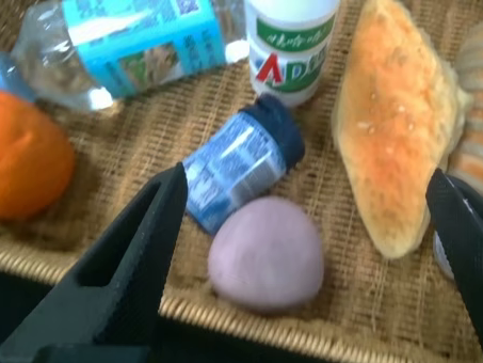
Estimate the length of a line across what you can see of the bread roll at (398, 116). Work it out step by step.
Actual size ≈ 12.0 cm
Endpoints: (367, 227), (422, 32)
Size in pixels = √((422 − 367)² + (227 − 32)²) = 203 px
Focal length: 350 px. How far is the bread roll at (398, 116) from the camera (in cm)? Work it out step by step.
Distance = focal length × actual size / size in pixels = 350 × 12.0 / 203 = 20.7 cm
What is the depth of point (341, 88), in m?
0.22
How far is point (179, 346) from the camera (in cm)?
21.8
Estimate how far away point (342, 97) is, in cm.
21.4
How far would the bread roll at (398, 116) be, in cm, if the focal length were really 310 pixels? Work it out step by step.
Distance = focal length × actual size / size in pixels = 310 × 12.0 / 203 = 18.3 cm
